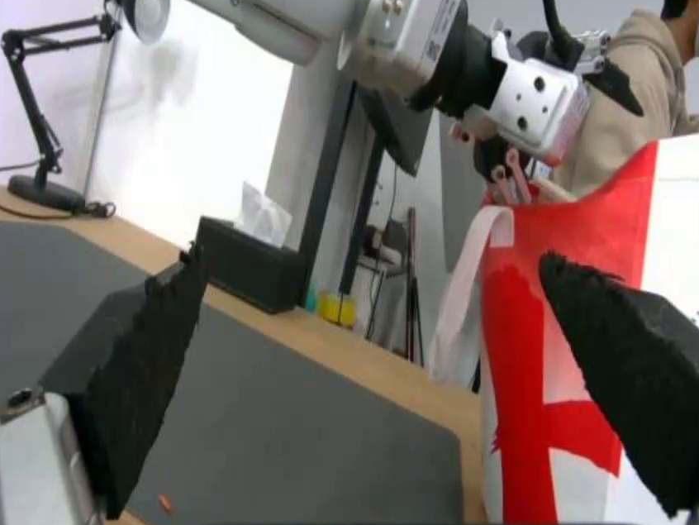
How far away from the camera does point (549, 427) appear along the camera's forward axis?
0.245m

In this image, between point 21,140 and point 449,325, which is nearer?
point 449,325

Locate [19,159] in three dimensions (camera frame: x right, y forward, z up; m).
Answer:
(-0.950, 1.130, 0.223)

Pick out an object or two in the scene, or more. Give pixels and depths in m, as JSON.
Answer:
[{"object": "dark grey mat", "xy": [277, 428], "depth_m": 0.432}]

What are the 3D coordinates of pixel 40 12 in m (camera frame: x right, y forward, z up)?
(-0.877, 1.116, 0.531)

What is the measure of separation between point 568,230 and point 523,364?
71 mm

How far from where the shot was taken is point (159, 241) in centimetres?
101.3

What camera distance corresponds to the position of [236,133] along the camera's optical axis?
3.305 feet

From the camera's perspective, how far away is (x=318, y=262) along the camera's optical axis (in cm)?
125.2

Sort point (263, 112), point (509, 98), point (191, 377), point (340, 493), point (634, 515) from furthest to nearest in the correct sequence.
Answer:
point (263, 112)
point (191, 377)
point (340, 493)
point (509, 98)
point (634, 515)

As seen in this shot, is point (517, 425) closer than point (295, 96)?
Yes

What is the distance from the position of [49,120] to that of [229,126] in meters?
0.544

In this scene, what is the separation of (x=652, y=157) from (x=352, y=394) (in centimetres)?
43.8

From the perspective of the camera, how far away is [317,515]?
1.115 feet

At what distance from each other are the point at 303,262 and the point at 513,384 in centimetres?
70.5

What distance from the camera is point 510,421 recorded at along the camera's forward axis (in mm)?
272

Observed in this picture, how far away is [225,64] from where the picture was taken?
1.018 m

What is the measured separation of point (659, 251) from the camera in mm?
209
